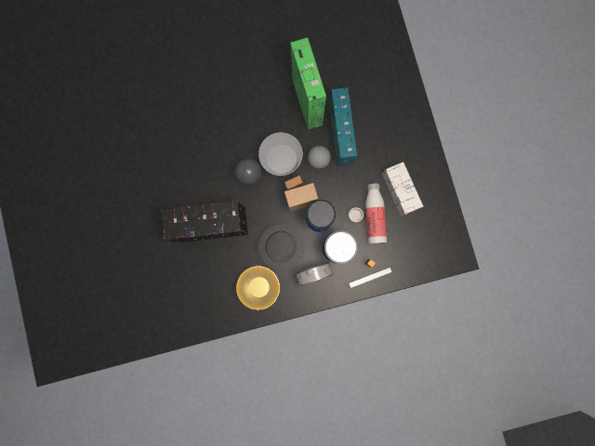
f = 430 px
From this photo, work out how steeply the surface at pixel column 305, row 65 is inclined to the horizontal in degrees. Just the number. 0
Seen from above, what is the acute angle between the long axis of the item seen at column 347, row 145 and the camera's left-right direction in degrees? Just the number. 83
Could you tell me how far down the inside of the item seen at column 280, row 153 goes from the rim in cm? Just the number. 5.5
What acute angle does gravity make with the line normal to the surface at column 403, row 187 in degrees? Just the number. 0
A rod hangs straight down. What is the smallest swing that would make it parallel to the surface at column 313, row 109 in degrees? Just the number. 0
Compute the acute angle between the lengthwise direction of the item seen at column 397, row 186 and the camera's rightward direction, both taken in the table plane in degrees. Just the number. 67
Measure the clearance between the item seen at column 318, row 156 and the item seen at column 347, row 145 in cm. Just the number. 1.6
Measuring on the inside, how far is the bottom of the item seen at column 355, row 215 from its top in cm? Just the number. 1.3
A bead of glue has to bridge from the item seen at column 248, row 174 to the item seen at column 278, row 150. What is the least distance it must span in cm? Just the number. 0.7
